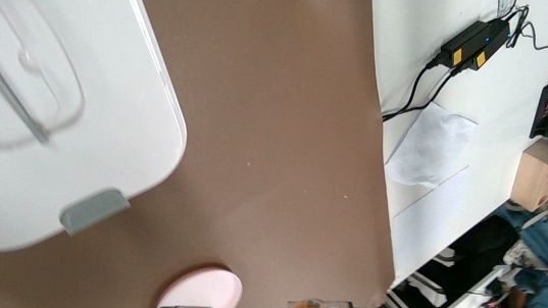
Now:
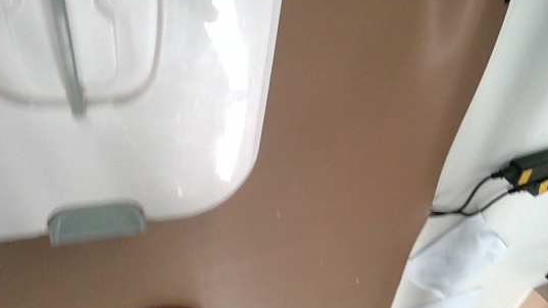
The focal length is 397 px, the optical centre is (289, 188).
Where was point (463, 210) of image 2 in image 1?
[411, 106]
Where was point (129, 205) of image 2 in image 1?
[109, 191]
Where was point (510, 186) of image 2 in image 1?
[449, 69]
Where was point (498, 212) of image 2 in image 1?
[451, 95]
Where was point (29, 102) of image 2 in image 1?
[12, 145]
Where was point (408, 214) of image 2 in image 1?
[364, 126]
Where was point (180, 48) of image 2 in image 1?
[91, 73]
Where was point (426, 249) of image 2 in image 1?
[396, 150]
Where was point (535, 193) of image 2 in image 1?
[476, 67]
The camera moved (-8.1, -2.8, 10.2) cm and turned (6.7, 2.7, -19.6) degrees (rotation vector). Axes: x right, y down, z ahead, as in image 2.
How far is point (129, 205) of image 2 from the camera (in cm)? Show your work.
Match in image 1: (109, 191)
Lens distortion: small
With the camera's turn undone = (109, 191) rotated by (-6.7, -2.7, 19.6) degrees = (88, 172)
Shift in x = 88 - 129 = -41 px
Pixels from centre = 88 - 289 = -201 px
Depth = (focal length · move right - pixels from centre · move ahead) / shift = (397 · (-8.1) - (-201) · 10.2) / (-41) = (-3215.7 - (-2050.2)) / (-41) = -1165.5 / (-41) = 28.4 cm
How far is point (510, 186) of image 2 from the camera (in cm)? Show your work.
Match in image 1: (449, 69)
Lens distortion: small
With the camera's turn undone = (449, 69) rotated by (-6.7, -2.7, 19.6) degrees = (447, 173)
Shift in x = 447 - 510 = -63 px
Pixels from centre = 447 - 289 = 158 px
Depth = (focal length · move right - pixels from centre · move ahead) / shift = (397 · (-8.1) - 158 · 10.2) / (-63) = (-3215.7 - 1611.6) / (-63) = -4827.3 / (-63) = 76.6 cm
